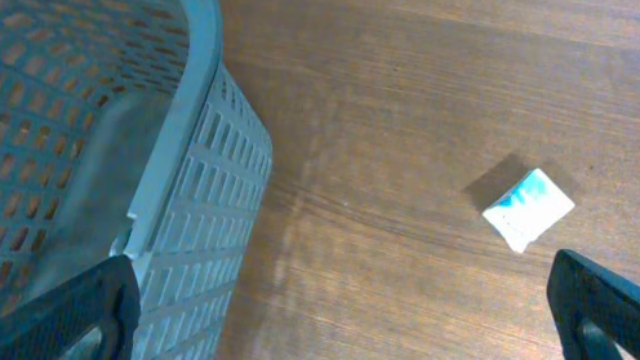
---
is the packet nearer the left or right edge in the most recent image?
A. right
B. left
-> A.
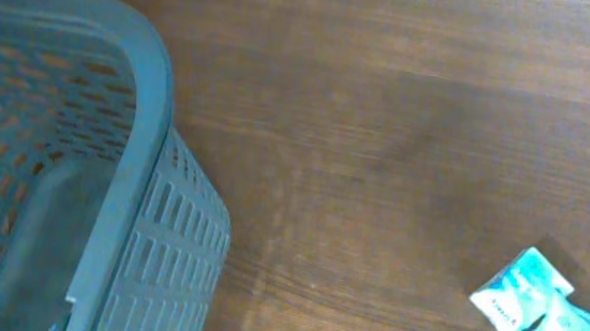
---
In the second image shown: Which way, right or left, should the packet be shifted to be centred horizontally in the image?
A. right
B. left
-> B.
